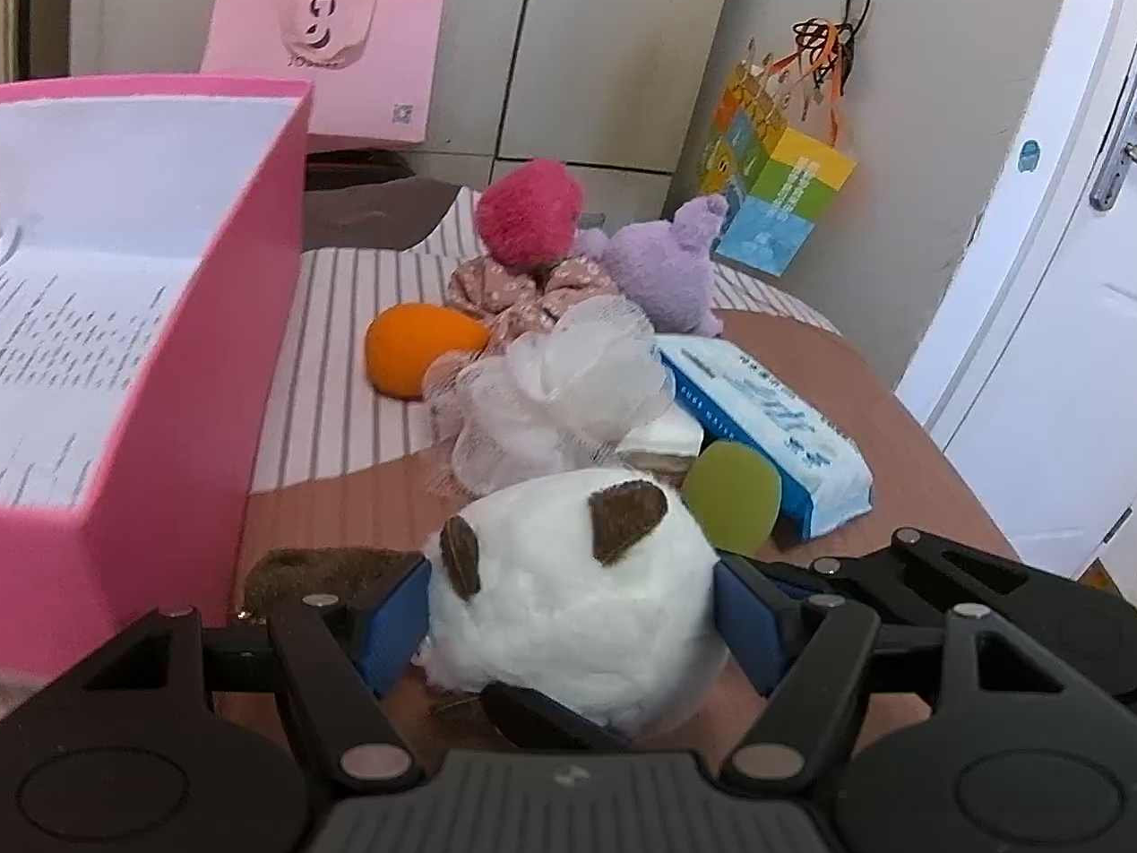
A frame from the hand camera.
> Which has the lower depth value, the purple plush or the blue-and-white wipes pack?
The blue-and-white wipes pack
> Looking at the picture, what's the actual width of the red pompom?
~2.2 inches
> Which is the far one, the pink bag or the green sponge?
The pink bag
> Which is the more faraway one, the open pink box or the white door?
The white door
